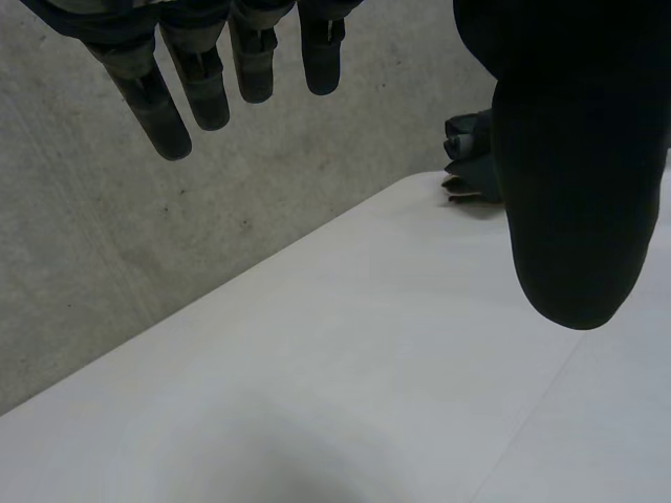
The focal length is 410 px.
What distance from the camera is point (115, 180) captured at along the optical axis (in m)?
0.59

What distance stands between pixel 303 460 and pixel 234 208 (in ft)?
1.64

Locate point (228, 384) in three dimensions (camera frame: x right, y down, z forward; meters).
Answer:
(-0.110, 0.131, 0.416)

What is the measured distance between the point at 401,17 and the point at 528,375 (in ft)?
2.87

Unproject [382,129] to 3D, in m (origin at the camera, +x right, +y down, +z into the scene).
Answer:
(0.101, -0.279, 0.913)

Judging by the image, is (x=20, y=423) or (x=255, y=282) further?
(x=255, y=282)

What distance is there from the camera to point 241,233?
723 millimetres

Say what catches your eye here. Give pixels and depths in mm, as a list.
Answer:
- grey concrete wall (127, 232): 607 mm

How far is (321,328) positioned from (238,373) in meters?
0.10

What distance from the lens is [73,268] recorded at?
56.8cm

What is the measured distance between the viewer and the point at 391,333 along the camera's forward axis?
1.316 ft

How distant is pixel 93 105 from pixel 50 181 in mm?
121

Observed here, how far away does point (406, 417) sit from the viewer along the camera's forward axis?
300 mm

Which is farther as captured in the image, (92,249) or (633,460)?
(92,249)

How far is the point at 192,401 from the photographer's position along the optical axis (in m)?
0.41

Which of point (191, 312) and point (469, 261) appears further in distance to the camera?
point (191, 312)

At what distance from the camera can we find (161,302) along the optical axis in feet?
2.12

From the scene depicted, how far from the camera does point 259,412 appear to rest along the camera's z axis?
1.177ft
